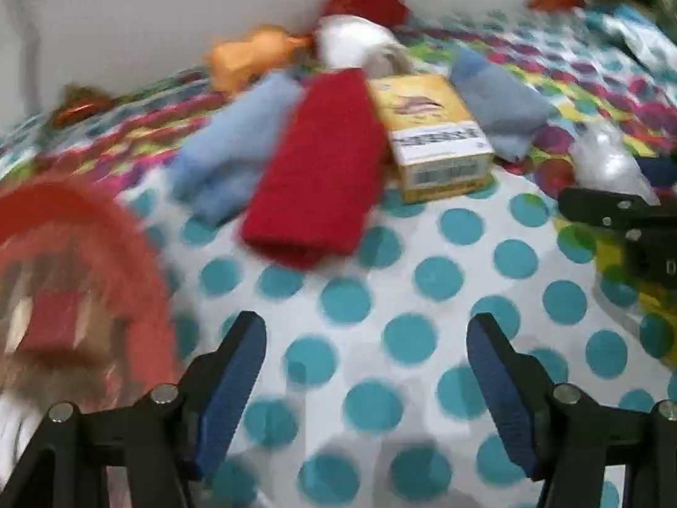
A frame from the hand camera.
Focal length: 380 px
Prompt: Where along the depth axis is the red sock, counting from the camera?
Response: As far as I can tell, the red sock is 16.2 centimeters from the camera.

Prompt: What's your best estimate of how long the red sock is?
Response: The true length of the red sock, not its pixel size, is 9.5 centimeters.

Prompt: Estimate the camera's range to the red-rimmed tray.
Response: The red-rimmed tray lies at roughly 19.6 centimeters from the camera.

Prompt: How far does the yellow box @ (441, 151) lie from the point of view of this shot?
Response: The yellow box @ (441, 151) is at a depth of 19.1 centimeters.

